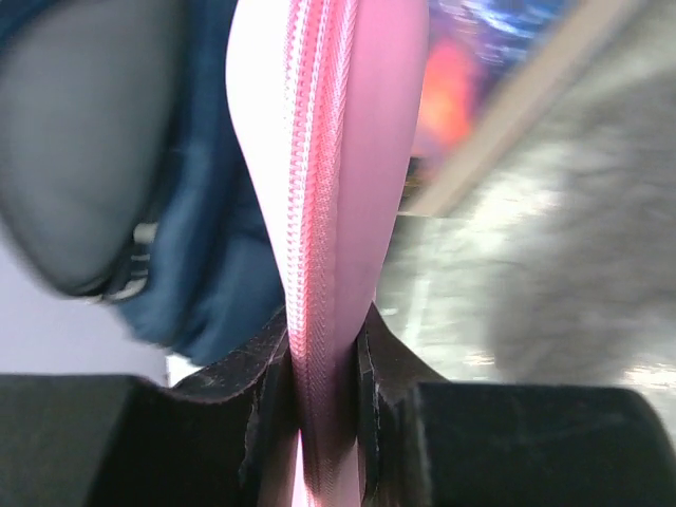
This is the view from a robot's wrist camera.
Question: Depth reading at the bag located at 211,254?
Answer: Around 301mm.

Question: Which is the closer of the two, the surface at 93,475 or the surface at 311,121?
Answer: The surface at 93,475.

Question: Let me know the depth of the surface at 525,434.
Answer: Around 31mm.

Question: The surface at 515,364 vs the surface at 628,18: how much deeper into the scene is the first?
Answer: Around 50mm.

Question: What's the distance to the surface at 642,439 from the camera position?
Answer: Around 30mm.

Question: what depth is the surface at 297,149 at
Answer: Around 75mm.

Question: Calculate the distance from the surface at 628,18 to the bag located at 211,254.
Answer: Around 277mm.

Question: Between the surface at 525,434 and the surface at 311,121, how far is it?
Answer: Around 59mm.

